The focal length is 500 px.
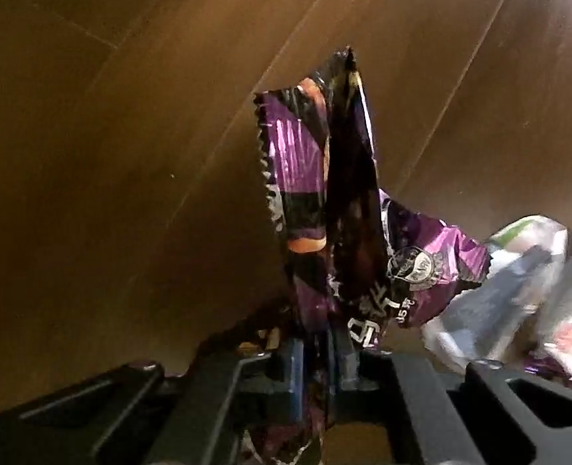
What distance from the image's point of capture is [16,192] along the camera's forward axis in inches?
14.80

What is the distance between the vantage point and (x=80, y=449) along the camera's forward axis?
0.07 m

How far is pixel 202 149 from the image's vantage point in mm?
360

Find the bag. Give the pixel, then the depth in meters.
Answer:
(505, 290), 0.285 meters

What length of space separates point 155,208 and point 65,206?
0.08 m

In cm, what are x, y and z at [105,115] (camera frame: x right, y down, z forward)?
(-14.6, -9.2, 37.5)

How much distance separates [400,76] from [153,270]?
231 mm

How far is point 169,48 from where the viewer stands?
376mm

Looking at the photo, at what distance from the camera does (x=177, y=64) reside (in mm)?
373

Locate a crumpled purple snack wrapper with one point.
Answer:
(325,191)

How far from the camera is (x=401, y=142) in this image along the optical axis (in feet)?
1.13

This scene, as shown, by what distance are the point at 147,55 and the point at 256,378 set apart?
1.136ft

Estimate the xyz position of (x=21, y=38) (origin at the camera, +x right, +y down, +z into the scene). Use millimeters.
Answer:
(-255, -180, 400)

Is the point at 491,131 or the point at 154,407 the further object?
the point at 491,131

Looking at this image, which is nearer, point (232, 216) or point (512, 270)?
point (512, 270)

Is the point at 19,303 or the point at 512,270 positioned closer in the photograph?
the point at 512,270

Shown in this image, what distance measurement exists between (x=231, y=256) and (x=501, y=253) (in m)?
0.18

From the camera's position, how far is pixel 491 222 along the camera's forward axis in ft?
1.07

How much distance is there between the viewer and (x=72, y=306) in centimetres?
35.6
